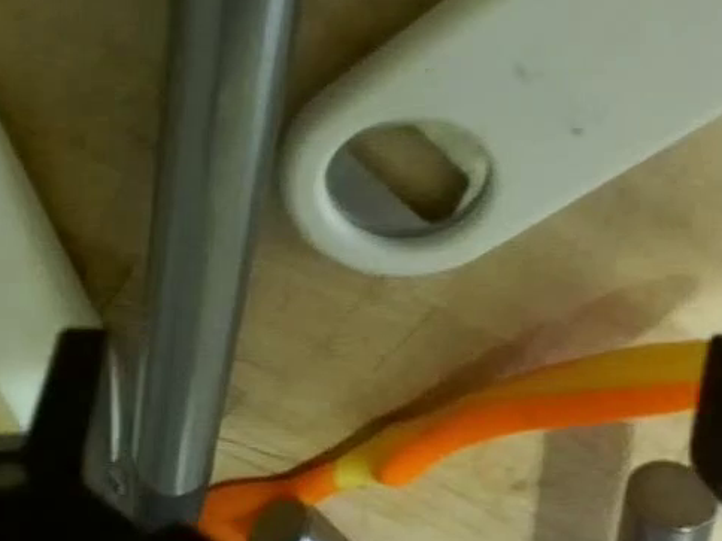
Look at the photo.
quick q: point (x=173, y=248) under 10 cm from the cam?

No.

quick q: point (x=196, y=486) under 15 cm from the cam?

No.

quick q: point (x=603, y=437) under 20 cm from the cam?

No.

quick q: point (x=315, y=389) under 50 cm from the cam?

Yes.

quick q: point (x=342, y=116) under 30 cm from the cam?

Yes.

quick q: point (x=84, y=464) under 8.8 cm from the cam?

No.

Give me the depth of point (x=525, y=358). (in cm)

Approx. 25.0 cm.

